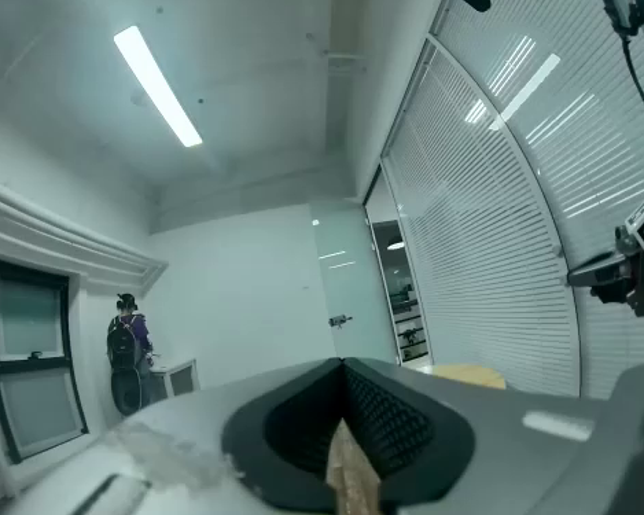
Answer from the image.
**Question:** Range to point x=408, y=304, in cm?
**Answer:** Approx. 269.5 centimeters

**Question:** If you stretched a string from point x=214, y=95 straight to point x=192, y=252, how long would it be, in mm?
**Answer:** Approx. 1847 millimeters

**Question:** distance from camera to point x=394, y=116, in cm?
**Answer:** Approx. 118.5 centimeters

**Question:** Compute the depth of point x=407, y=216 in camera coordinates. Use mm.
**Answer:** Approx. 1457 millimeters

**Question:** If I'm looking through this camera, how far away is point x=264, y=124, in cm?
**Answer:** Approx. 217.1 centimeters

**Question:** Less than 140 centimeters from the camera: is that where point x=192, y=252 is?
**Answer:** No

